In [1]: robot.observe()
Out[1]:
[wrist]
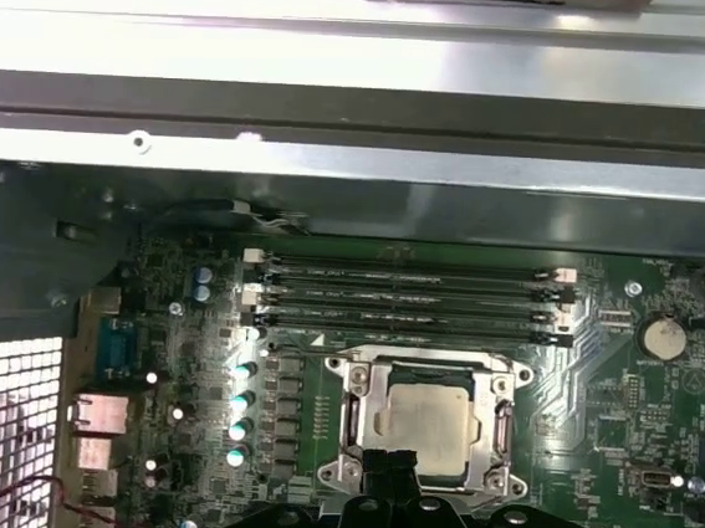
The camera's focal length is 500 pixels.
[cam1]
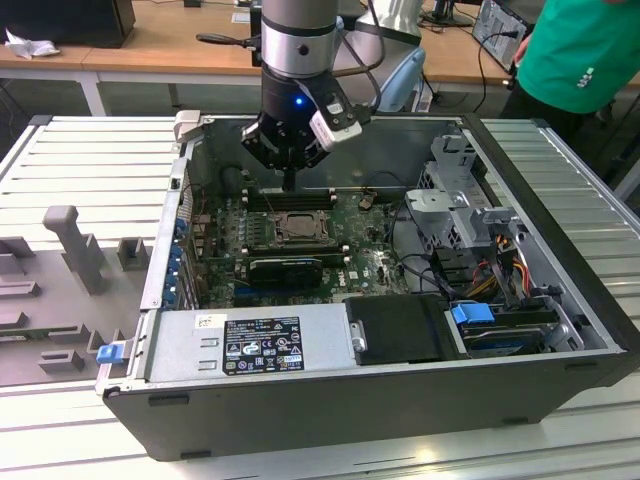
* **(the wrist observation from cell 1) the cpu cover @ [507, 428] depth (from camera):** 233mm.
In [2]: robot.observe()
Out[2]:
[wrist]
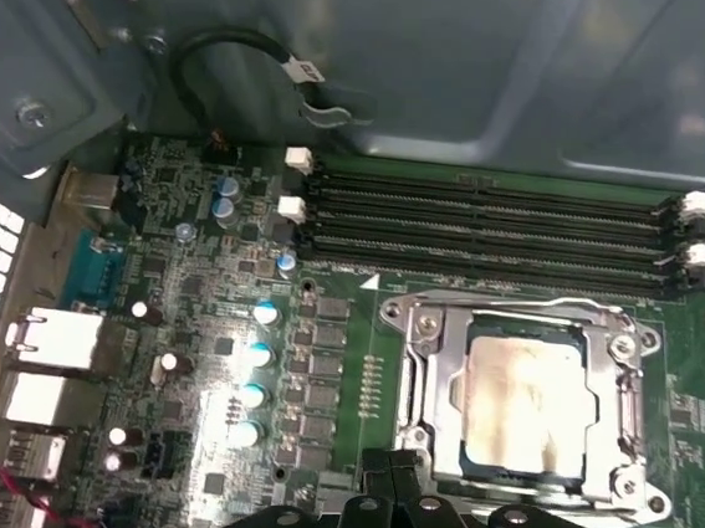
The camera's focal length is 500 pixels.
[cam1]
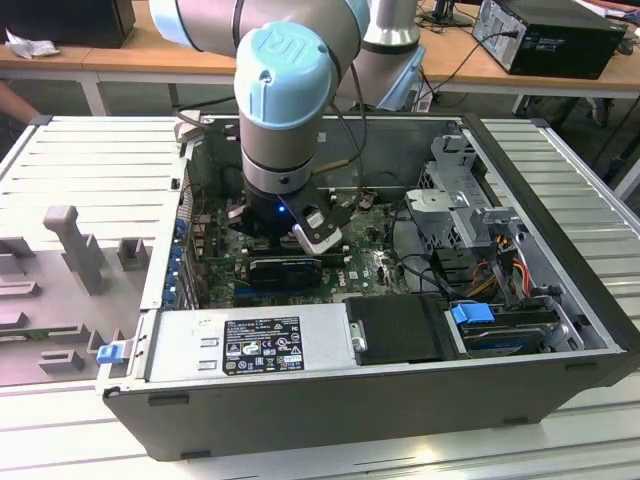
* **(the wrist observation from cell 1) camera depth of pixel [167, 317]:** 250mm.
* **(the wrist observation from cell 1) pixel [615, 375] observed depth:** 239mm.
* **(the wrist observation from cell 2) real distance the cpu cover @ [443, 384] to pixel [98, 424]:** 118mm.
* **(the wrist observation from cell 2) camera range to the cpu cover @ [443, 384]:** 166mm.
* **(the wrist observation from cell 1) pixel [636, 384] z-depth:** 239mm.
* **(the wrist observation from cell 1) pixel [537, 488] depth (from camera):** 236mm.
